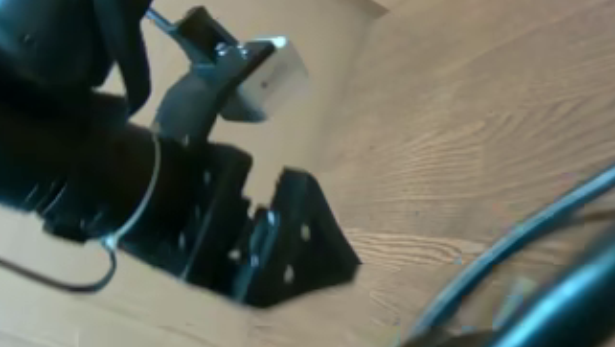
I want to know how far point 20,160 is from the camera. (Unit: cm) Just the number. -> 24.4
I want to know how far point 395,148 is from the camera. (Unit: cm) Just the number. -> 77.2
I want to know how far point 219,167 is from the camera. (Unit: cm) Just the number. -> 28.2
